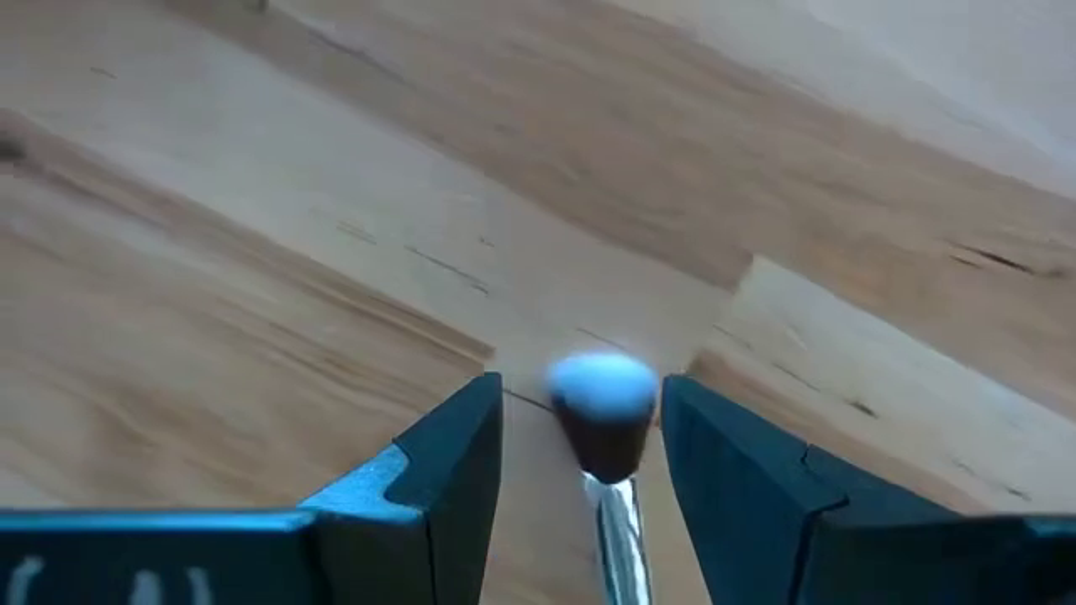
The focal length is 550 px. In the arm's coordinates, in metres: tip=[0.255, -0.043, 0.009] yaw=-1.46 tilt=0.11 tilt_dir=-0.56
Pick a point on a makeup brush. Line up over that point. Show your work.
Makeup brush: at (602, 384)
Where the gripper would land: (586, 386)
Offset right in the image ≈ 0.004 m
Offset up in the image ≈ 0.001 m
Image right, in the arm's axes = (cos(yaw), sin(yaw)) = (cos(-1.46), sin(-1.46)) = (0.111, -0.994)
Image up, in the arm's axes = (-sin(yaw), cos(yaw)) = (0.994, 0.111)
Move = offset right × image right + offset up × image up = 0.004 × (0.111, -0.994) + 0.001 × (0.994, 0.111) = (0.001, -0.004) m
New position = tip + move = (0.255, -0.043) + (0.001, -0.004) = (0.256, -0.047) m
Distance to move = √(0.001² + (-0.004)²) = 0.004 m
Lined up to begin with (within 0.02 m)? 0.004 < 0.02, so yes
